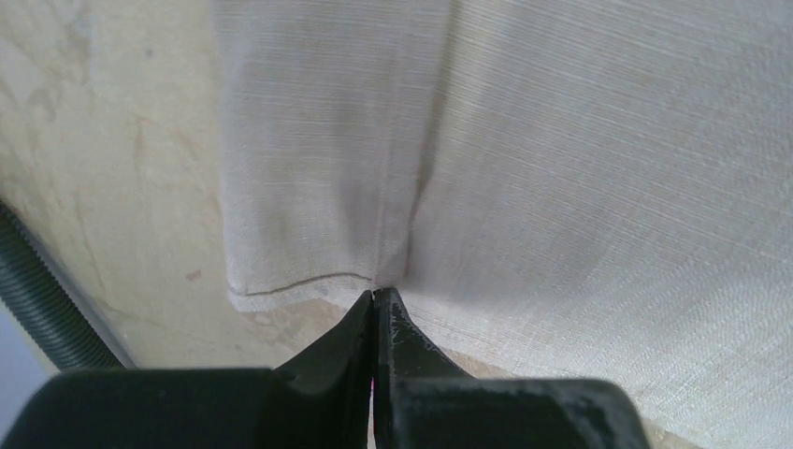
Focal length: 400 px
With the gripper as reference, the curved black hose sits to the left.
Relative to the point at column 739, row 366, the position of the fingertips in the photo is higher.
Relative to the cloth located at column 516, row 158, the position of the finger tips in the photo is lower.
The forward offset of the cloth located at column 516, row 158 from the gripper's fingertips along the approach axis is 0.011 m.
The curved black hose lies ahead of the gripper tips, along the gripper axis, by 0.037 m.
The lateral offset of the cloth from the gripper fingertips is 0.040 m to the right.
